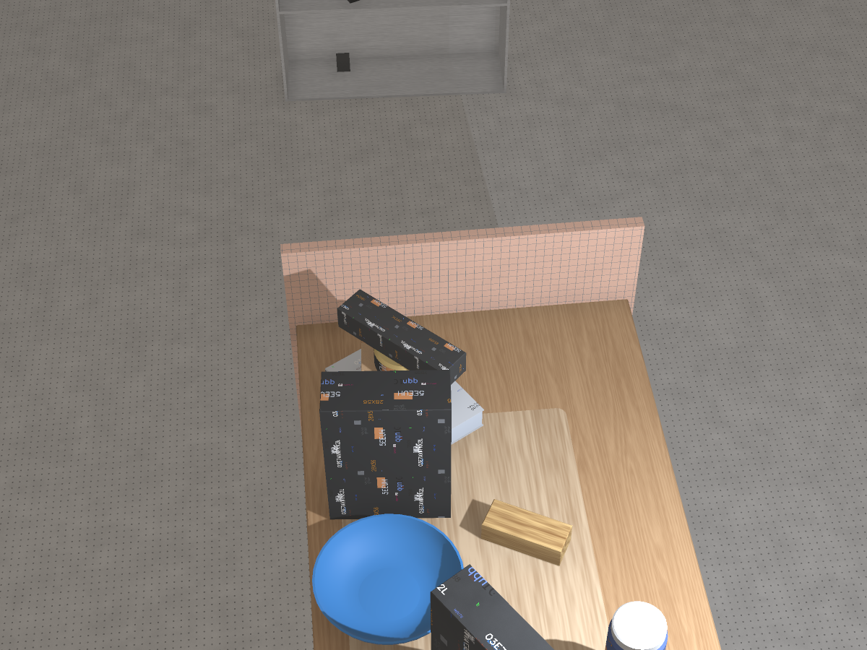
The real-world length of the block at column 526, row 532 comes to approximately 0.11 m.
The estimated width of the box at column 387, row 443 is 0.16 m.
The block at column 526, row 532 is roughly 0.05 m across.
